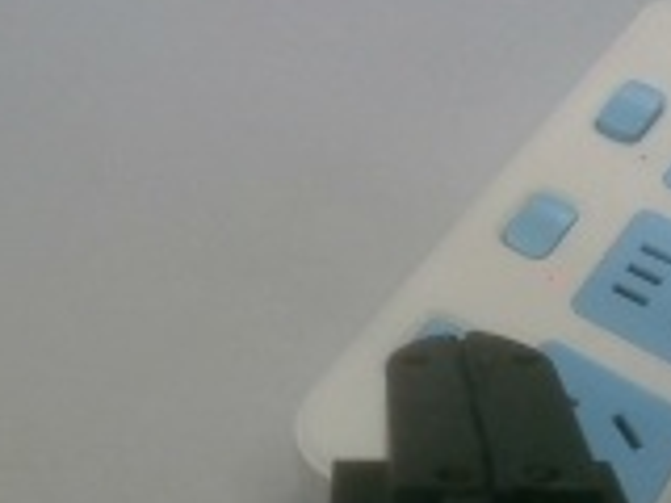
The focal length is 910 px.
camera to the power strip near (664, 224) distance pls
7.6 in
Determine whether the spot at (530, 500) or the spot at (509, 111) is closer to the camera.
the spot at (530, 500)
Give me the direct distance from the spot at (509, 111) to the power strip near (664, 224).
3.2 in
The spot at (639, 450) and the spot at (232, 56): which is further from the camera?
the spot at (232, 56)
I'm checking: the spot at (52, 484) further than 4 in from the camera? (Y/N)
Y
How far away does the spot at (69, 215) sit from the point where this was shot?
9.8 in
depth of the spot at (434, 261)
7.6 in
